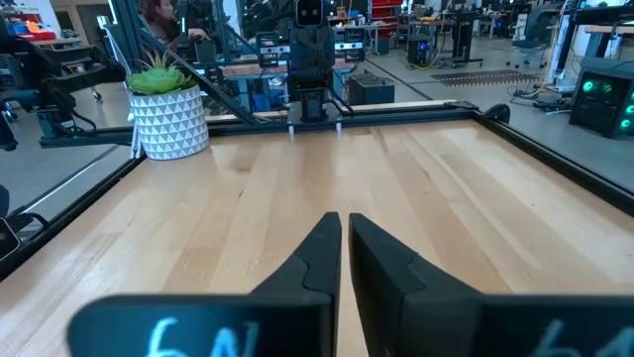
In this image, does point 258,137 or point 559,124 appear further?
point 559,124

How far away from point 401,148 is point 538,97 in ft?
11.991

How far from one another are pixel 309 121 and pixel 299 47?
0.222 metres

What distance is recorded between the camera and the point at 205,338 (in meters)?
0.036

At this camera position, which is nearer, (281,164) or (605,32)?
(281,164)

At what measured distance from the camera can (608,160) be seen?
2.257 meters

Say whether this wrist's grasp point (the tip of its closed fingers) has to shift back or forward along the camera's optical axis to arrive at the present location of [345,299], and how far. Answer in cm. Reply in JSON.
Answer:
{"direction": "forward", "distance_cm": 18.0}

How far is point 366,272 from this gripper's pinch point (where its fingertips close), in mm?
24

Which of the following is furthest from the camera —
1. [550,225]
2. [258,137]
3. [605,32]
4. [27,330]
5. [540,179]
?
[605,32]

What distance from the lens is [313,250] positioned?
2.99 inches

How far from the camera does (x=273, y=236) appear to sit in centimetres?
38.3

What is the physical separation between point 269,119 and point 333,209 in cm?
44.7

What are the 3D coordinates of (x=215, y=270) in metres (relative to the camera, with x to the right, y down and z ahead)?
(-0.107, 0.095, 0.336)

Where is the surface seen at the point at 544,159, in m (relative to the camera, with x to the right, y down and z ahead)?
(0.365, -0.032, 0.513)

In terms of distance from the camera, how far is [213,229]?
0.404 metres

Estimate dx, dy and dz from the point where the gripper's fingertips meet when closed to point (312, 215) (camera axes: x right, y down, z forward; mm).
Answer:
(-17, 28, 308)

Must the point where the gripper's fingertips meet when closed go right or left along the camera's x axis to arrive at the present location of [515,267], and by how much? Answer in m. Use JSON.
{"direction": "right", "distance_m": 0.182}

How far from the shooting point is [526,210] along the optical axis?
0.395 metres

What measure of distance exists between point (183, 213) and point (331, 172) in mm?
233

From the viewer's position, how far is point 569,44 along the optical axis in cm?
330.4

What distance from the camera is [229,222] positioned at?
1.364 feet

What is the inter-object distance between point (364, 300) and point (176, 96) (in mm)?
623

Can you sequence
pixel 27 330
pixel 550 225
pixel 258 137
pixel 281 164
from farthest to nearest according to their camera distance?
pixel 258 137, pixel 281 164, pixel 550 225, pixel 27 330

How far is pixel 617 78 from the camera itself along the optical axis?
257.9 cm

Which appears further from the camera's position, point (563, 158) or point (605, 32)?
point (605, 32)

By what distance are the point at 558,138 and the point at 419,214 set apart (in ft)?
9.845

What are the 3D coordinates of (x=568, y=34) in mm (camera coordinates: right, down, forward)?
(2601, -1503, 3302)
